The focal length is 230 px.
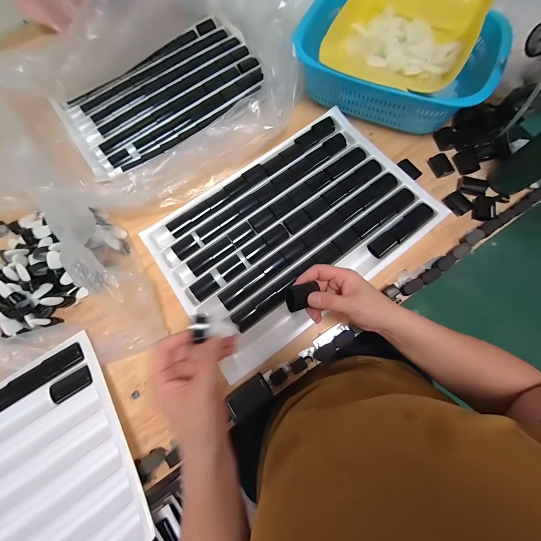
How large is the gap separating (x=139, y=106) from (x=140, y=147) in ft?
0.40

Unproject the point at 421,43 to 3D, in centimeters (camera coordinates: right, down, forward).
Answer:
(32.7, -49.1, 50.4)

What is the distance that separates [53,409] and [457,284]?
174.1 centimetres

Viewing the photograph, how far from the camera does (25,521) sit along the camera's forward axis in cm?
33.8

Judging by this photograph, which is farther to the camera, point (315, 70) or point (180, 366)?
point (315, 70)

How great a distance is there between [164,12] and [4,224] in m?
0.61

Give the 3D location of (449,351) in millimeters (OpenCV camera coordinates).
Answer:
(226, 102, 294)

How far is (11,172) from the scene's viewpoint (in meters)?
0.43

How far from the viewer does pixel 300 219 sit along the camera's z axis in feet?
1.50

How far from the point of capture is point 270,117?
1.671 feet

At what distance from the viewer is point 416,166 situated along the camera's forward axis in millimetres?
497

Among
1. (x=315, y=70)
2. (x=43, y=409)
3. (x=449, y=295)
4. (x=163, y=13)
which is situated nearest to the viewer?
(x=43, y=409)

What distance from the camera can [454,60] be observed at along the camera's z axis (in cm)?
46.6

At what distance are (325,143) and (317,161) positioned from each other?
46 mm

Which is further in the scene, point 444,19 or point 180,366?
point 444,19

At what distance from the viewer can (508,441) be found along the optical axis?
177mm

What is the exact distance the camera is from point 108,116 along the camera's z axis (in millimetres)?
556

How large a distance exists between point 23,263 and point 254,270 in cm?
42.1

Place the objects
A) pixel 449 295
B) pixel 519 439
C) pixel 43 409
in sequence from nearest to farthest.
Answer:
1. pixel 519 439
2. pixel 43 409
3. pixel 449 295

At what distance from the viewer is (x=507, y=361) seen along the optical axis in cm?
29.5

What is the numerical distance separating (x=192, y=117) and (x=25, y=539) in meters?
0.79

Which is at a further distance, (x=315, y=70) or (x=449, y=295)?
(x=449, y=295)

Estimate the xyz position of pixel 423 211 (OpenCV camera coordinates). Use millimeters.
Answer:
(297, -113, 451)
